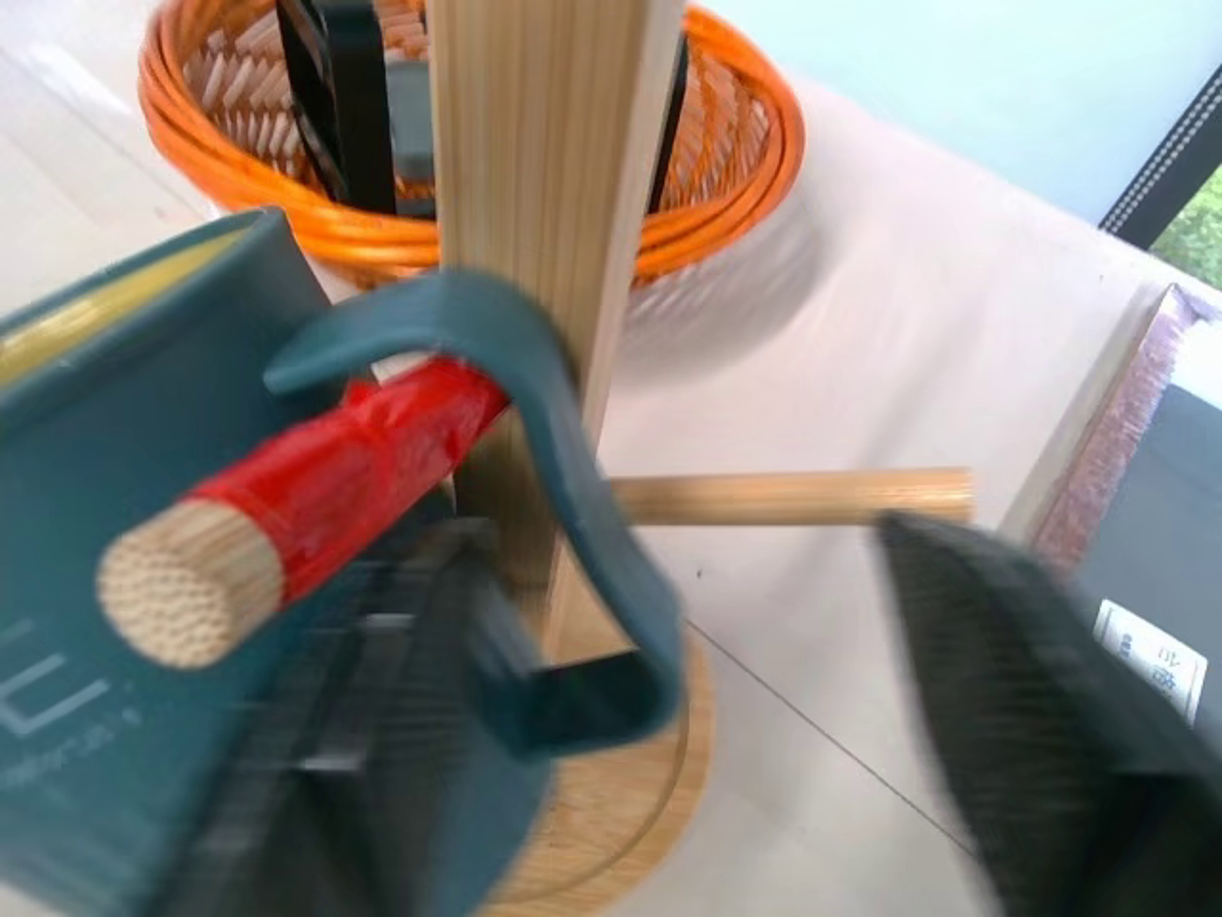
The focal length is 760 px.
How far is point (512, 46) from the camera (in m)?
0.077
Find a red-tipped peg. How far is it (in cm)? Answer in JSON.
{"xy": [363, 461], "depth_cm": 7.1}
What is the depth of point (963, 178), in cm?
43.6
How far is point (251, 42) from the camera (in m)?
0.296
